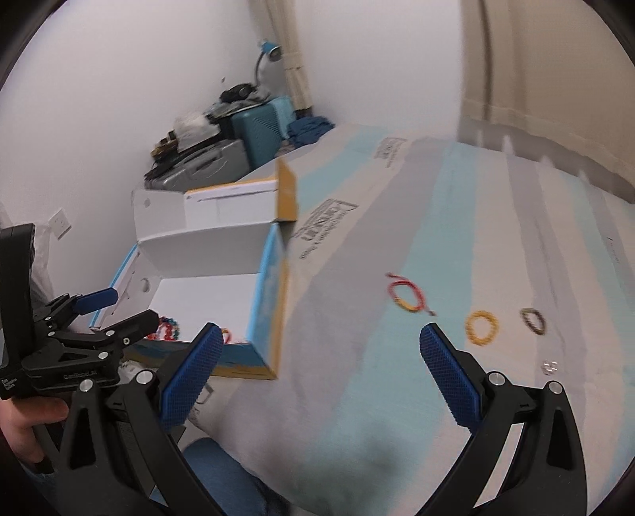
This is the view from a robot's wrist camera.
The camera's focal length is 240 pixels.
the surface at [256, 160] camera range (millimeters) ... 1064
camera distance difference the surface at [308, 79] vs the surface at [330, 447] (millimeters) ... 863
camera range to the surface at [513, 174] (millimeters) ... 716
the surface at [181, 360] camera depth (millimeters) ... 73
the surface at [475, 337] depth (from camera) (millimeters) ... 324
